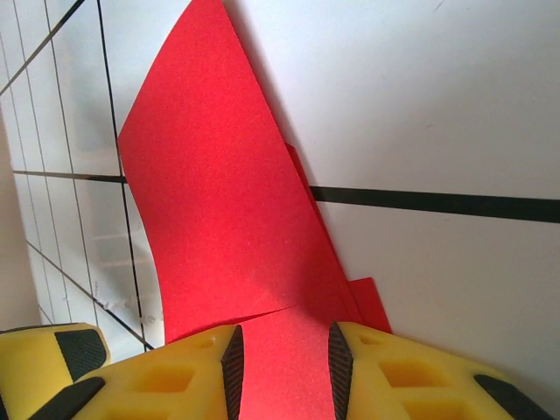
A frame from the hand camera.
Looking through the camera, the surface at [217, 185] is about 0.120 meters away.
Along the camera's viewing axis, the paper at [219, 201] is 0.121 meters out.
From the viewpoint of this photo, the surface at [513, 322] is 0.065 meters away.
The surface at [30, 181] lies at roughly 0.399 meters from the camera.
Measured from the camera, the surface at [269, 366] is 0.116 meters away.
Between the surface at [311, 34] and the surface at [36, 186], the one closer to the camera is the surface at [311, 34].
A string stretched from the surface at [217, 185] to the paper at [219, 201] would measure 0.006 meters.
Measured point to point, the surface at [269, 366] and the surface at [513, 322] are 0.077 meters apart.
